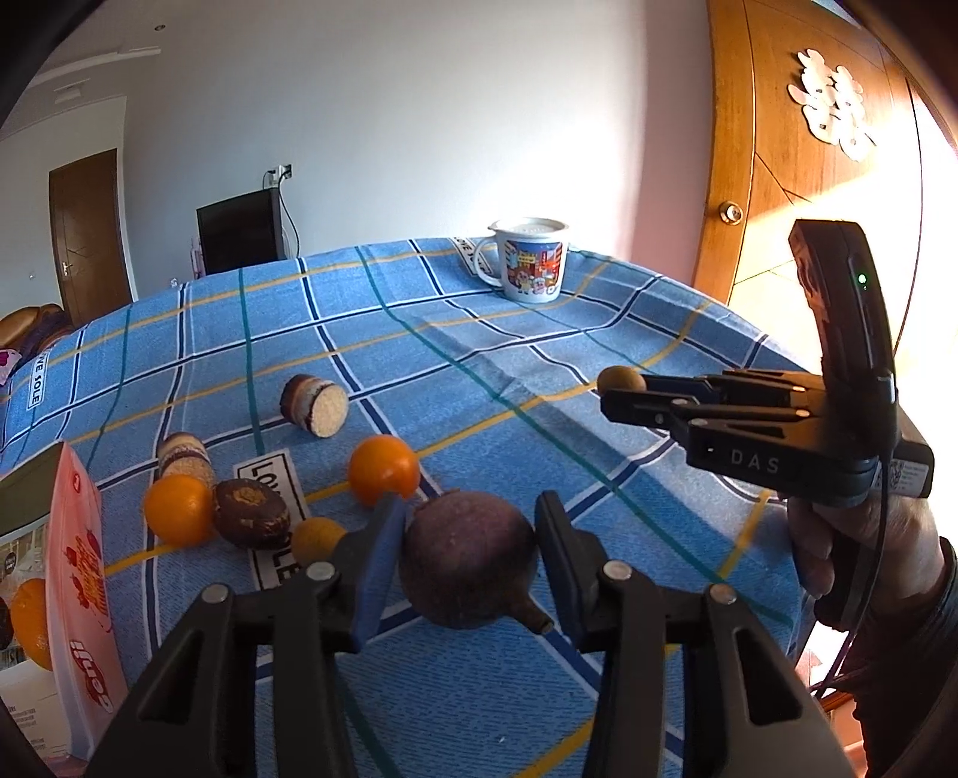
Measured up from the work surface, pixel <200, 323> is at 2.6 centimeters.
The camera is 13.7 centimeters above the work surface.
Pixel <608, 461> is 0.0 centimeters above the work surface.
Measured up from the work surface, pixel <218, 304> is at 3.6 centimeters.
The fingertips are 3.3 centimeters off the work surface.
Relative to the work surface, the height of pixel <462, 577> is 4.2 centimeters.
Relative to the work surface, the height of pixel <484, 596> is 3.8 centimeters.
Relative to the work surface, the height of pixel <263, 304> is 2.4 centimeters.
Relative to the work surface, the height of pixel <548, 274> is 3.2 centimeters.
